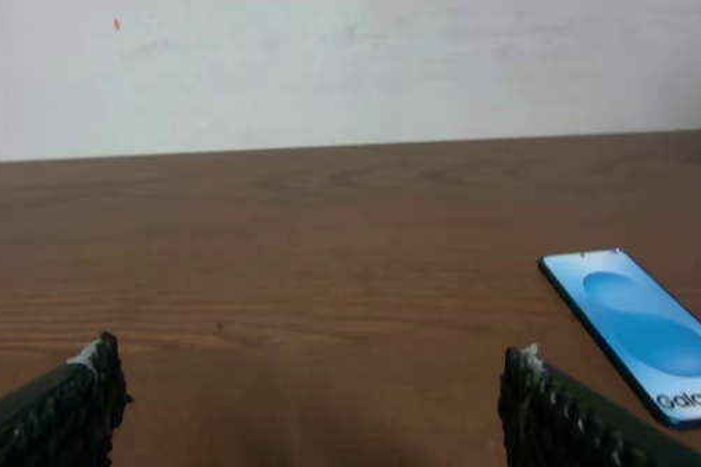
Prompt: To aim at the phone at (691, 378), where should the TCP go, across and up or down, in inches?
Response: right: 9.1 / down: 5.4

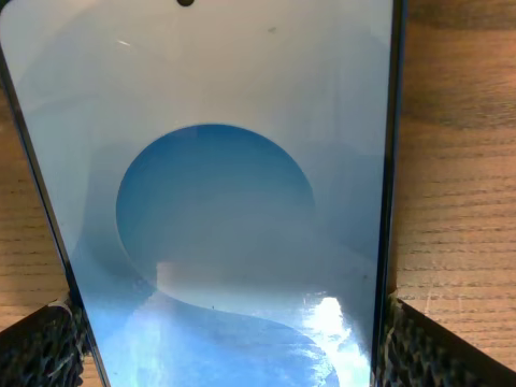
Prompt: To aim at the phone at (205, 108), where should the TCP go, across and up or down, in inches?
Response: left: 0.2 / up: 2.2

